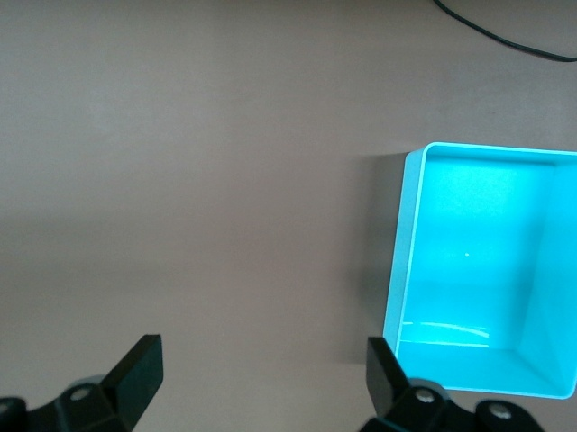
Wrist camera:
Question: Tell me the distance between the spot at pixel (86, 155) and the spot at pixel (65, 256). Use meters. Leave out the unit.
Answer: 0.164

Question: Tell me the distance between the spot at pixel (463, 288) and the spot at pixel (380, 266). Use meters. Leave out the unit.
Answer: 0.135

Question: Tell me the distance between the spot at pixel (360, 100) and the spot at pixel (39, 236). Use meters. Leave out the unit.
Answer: 0.532

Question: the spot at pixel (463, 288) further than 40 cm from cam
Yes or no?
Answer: yes

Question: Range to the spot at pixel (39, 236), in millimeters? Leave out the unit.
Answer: 541

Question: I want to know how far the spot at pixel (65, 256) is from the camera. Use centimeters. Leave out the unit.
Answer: 54.5

